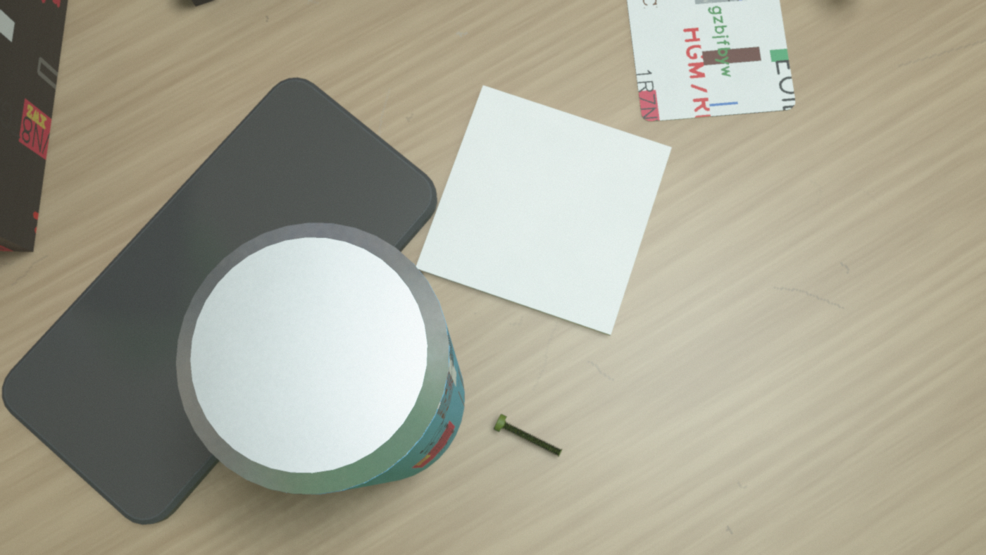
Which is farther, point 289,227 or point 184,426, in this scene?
point 184,426

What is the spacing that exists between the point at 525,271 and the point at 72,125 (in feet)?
0.54

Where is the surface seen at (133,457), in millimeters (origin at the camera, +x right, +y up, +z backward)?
(-113, -57, -302)

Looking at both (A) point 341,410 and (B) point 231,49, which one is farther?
(B) point 231,49

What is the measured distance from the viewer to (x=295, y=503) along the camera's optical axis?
307 mm

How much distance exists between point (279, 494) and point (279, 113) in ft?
0.41

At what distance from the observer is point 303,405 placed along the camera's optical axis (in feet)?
0.59

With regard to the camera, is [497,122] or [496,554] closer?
[496,554]

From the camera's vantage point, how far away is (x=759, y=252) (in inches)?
12.75

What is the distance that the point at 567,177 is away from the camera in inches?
12.81

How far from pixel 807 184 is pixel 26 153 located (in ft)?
0.86

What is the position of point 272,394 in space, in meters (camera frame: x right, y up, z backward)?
(-0.042, -0.022, -0.181)

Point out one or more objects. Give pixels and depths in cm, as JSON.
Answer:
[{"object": "bolt", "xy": [525, 435], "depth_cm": 30.7}, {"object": "tile", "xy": [544, 210], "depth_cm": 32.3}]

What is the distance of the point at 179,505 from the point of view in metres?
0.30

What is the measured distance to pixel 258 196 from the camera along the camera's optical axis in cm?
31.8

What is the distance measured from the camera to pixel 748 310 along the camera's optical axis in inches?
12.60

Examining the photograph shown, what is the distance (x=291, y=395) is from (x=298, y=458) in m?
0.01

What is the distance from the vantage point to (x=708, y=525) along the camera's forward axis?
307 mm
